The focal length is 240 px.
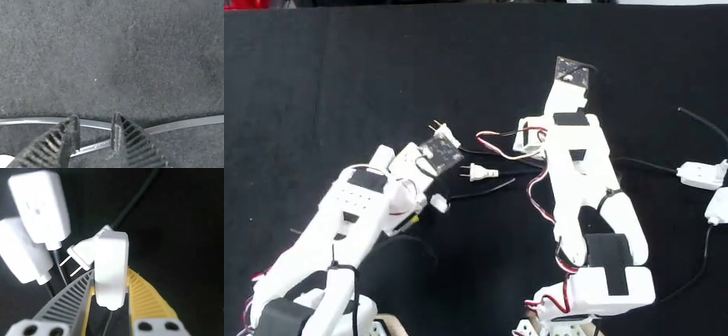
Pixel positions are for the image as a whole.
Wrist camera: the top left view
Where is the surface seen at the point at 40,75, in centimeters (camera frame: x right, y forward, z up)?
(-4.5, 14.9, 0.5)

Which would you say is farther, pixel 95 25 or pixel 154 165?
pixel 95 25

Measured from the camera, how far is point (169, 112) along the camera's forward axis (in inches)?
5.75

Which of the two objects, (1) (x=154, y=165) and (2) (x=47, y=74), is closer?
(1) (x=154, y=165)

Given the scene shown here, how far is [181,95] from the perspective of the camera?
14.4 cm

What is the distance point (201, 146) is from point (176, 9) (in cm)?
8.1

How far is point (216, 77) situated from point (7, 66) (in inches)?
4.93

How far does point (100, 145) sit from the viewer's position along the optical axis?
0.153 metres

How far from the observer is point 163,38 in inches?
5.51

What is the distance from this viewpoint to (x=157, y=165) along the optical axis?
0.302 ft

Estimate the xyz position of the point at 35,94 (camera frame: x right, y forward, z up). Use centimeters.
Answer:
(-4.8, 15.1, -0.7)

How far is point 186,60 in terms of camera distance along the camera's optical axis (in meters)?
0.141

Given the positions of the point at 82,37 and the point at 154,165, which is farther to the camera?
the point at 82,37

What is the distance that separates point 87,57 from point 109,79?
0.061 feet

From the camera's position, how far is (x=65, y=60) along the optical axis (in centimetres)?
14.6

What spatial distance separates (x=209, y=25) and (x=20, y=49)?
111mm

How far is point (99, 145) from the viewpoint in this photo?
0.501 feet
